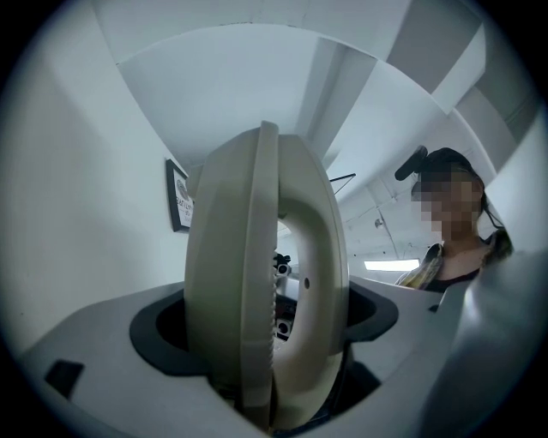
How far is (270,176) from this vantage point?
0.070 metres

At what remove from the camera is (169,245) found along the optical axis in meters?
0.217

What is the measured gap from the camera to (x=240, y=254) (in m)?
0.061

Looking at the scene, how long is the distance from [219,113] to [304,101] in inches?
15.37

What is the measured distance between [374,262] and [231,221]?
3.078 meters

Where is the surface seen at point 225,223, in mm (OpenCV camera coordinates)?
(-25, 2, 66)

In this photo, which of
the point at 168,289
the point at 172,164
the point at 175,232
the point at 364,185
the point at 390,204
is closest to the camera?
the point at 168,289

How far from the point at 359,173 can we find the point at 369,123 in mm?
928

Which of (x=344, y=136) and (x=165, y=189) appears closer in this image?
(x=165, y=189)

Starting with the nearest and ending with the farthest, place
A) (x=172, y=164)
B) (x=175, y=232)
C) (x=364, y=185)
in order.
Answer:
(x=175, y=232) → (x=172, y=164) → (x=364, y=185)

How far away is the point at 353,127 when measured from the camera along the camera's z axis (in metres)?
0.531

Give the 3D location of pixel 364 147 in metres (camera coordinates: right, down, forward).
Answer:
(0.689, -0.543, 0.784)

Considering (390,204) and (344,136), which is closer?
(344,136)

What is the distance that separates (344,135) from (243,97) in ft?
1.750

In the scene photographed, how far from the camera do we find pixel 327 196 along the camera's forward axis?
77 mm

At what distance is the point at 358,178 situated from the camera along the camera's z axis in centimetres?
151.7

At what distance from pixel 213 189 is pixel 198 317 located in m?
0.073

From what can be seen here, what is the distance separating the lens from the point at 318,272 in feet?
0.248

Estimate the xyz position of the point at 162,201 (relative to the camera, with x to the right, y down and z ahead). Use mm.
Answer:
(-243, -36, 230)

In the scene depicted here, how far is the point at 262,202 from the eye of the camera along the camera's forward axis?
6.6 centimetres

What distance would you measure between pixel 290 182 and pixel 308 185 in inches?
0.45

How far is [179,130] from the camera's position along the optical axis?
15.91 inches

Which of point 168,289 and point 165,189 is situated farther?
point 165,189
